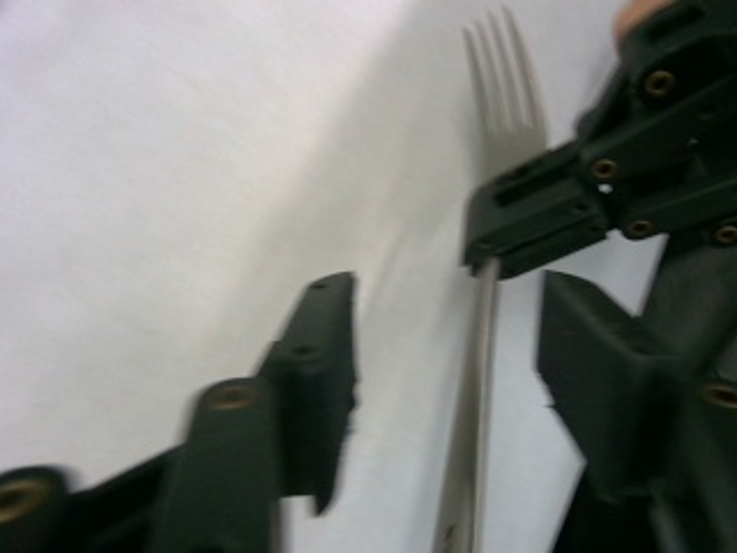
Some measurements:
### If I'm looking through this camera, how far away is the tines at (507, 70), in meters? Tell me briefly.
The depth of the tines at (507, 70) is 0.199 m.

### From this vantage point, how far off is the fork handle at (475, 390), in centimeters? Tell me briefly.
The fork handle at (475, 390) appears at a camera distance of 17.3 cm.

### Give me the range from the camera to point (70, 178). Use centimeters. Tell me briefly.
The range from the camera to point (70, 178) is 16.4 cm.

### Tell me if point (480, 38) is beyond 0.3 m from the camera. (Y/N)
N

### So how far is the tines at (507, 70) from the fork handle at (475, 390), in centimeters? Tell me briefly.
The tines at (507, 70) and the fork handle at (475, 390) sit about 12.8 cm from each other.

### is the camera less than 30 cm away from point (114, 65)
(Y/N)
Y

